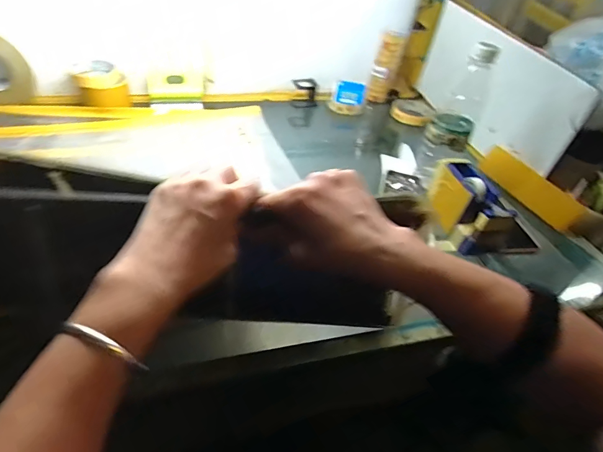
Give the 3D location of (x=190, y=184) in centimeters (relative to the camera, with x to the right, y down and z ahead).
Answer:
(-7.8, -3.0, 27.5)

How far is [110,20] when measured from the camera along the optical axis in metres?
0.951

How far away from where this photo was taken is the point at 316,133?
95.9 centimetres

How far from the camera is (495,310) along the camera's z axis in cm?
29.5

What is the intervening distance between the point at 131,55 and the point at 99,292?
0.954 m

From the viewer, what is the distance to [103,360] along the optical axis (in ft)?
0.727

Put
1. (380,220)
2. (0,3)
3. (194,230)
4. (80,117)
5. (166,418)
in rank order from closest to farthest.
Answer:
(194,230), (380,220), (166,418), (80,117), (0,3)

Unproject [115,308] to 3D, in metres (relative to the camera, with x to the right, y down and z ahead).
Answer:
(-0.112, 0.050, 0.231)

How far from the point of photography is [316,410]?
541mm

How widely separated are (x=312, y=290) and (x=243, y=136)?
39.8cm

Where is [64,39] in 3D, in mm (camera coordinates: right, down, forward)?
(-596, -469, 954)

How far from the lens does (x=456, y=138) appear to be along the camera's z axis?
632 mm

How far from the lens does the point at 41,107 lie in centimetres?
72.5

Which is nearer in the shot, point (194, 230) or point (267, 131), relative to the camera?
point (194, 230)

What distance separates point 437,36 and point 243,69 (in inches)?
18.23

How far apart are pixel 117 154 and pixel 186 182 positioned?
47.2 cm

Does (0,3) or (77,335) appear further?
(0,3)

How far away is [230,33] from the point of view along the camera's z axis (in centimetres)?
96.7

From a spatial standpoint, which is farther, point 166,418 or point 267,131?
point 267,131

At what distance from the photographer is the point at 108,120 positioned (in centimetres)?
75.3

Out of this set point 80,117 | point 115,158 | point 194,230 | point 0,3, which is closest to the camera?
point 194,230

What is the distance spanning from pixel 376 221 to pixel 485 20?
65.8 cm

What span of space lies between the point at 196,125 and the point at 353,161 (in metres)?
0.478
